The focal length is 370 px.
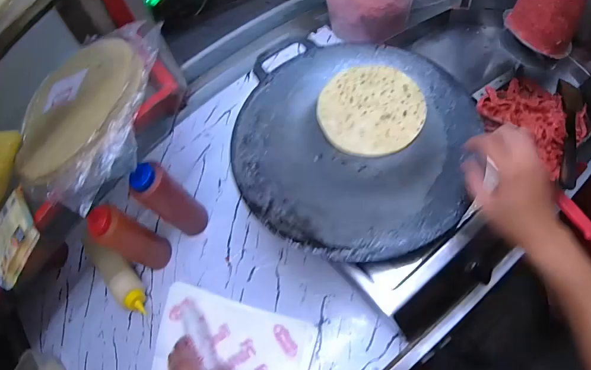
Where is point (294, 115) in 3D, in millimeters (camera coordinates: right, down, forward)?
(-5, -99, 516)

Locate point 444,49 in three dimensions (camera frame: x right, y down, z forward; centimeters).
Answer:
(30.2, -30.6, 71.1)

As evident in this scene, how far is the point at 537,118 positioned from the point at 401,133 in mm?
266

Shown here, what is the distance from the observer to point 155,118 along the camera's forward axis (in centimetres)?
75.3

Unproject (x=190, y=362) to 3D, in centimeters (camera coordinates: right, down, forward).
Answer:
(-16.8, 24.6, 47.6)

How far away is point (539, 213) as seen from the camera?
30.8cm

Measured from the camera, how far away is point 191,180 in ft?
2.252

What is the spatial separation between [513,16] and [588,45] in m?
0.231

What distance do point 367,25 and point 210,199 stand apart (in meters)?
0.448

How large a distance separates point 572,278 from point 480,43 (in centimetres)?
67.3

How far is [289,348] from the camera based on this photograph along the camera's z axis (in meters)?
0.513

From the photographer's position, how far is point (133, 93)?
1.384 ft

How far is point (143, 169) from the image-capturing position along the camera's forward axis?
0.481 metres

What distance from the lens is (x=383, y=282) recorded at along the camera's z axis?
0.426 meters

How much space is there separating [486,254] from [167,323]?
524 mm

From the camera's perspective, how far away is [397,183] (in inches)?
17.51

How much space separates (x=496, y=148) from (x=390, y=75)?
227 mm

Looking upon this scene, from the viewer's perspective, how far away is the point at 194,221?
0.602m
